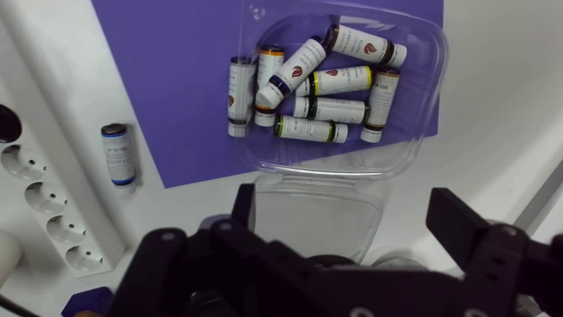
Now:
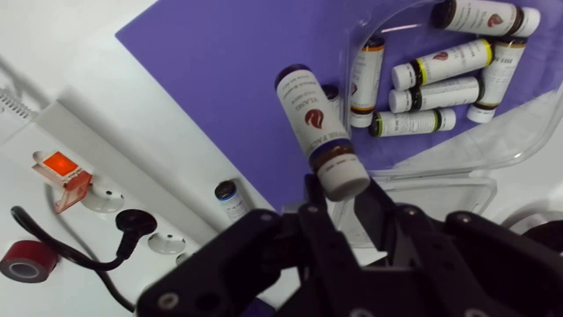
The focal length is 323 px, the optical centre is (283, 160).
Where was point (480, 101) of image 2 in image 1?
[367, 121]
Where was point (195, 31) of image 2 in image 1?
out of view
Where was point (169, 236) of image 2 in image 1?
[31, 162]
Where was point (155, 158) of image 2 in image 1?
[52, 70]
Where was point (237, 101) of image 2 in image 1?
[157, 42]
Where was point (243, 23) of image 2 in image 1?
out of view
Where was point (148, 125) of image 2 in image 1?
[58, 31]
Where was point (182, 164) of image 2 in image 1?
[79, 88]
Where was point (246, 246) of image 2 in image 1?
on the gripper
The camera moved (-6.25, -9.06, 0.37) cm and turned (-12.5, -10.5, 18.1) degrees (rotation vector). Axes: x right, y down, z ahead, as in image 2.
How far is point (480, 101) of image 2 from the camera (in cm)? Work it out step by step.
In image 1: (367, 121)
Lens distortion: small
Without the rotation = (367, 121) rotated by (12.5, 10.5, -18.1) degrees = (410, 4)
Parallax in y = 4 - 101 = -97 px
Pixels from centre = 4 - 160 = -156 px
Depth = (focal length * move down - pixels from centre * move ahead) / parallax = (323 * (-9.06) - (-156) * 0.37) / (-97) = (-2926.38 - (-57.72)) / (-97) = -2868.66 / (-97) = 29.6 cm
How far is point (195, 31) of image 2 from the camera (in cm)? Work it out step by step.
In image 1: out of view, so can't triangulate
Estimated depth ≈ 25.7 cm
